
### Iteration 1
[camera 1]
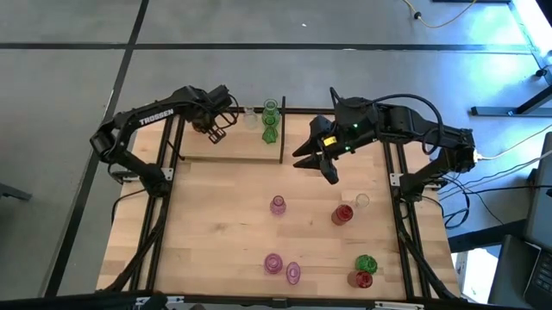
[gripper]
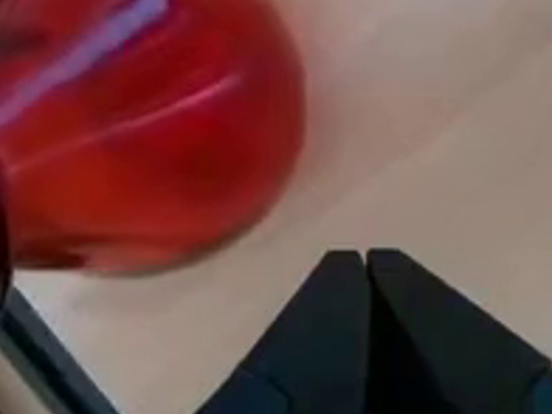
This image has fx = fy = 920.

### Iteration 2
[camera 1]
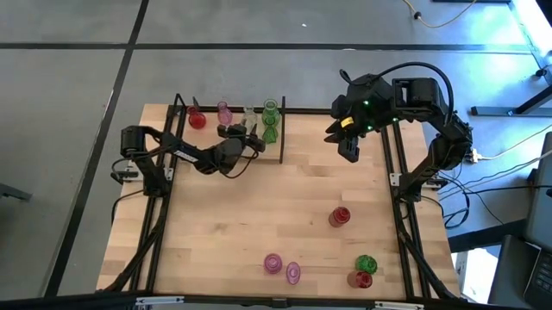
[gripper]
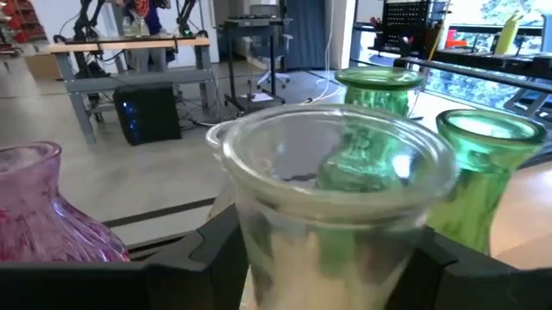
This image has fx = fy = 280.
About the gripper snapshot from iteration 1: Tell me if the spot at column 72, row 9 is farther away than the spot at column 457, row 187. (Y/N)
N
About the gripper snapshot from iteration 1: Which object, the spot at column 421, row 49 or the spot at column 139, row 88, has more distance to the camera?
The spot at column 421, row 49 sits farther back.
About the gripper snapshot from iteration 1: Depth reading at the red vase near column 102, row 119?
The depth is 0.151 metres.
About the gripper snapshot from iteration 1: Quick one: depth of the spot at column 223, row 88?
I'd say 0.164 metres.
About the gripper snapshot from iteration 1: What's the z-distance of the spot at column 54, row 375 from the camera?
I'd estimate 0.274 metres.
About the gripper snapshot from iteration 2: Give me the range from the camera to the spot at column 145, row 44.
2.215 metres or so.
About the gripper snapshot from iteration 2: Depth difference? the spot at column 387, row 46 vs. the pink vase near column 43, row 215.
I'd say 1.989 metres.
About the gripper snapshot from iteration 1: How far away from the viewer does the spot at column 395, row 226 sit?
Its depth is about 0.200 metres.
